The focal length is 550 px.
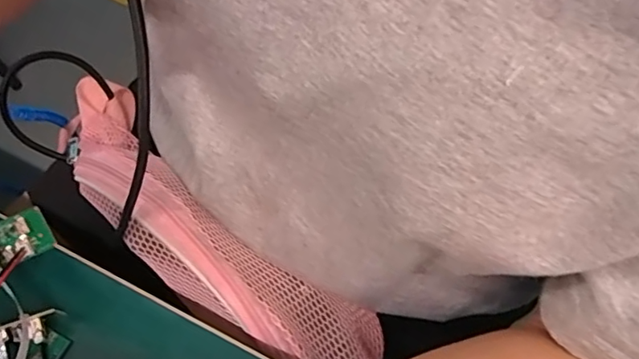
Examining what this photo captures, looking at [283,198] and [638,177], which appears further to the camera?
[283,198]

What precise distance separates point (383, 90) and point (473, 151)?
3.6 cm

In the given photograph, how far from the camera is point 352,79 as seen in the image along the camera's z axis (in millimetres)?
201

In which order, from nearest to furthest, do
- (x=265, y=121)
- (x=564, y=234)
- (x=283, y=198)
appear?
(x=564, y=234) → (x=265, y=121) → (x=283, y=198)

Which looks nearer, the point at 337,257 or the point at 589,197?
the point at 589,197

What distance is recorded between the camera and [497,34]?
0.173 m

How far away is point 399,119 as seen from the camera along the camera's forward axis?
0.640 ft

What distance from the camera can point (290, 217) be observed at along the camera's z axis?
29.5cm

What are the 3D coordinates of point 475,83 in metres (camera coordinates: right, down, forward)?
(0.047, -0.029, 0.177)

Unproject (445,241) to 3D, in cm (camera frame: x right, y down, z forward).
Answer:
(4.6, 2.3, 21.2)

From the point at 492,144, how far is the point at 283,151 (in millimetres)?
111

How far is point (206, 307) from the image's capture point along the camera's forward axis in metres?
0.303

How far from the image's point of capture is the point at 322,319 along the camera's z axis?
1.065 feet

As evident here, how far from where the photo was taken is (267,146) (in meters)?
0.279

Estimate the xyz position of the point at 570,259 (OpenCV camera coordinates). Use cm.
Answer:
(8.6, 2.8, 20.3)

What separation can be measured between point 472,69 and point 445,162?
32 mm

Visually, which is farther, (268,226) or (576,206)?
(268,226)

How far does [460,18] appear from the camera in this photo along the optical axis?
176 millimetres

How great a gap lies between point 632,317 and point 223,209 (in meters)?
0.205

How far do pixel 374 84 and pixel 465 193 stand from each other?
4.8 cm

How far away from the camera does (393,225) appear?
22.0cm

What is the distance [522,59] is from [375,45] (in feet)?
0.153

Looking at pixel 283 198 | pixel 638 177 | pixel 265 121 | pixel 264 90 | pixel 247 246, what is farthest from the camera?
pixel 247 246
